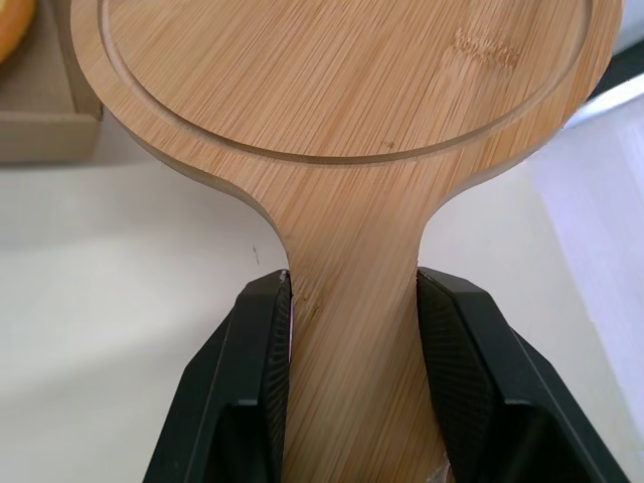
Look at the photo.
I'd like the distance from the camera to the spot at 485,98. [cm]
11.3cm.
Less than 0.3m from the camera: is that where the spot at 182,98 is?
Yes.
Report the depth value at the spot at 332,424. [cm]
8.3cm.
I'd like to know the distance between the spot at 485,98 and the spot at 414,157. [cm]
2.9cm.
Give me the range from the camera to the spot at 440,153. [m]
0.108m.
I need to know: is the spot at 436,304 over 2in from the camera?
Yes.
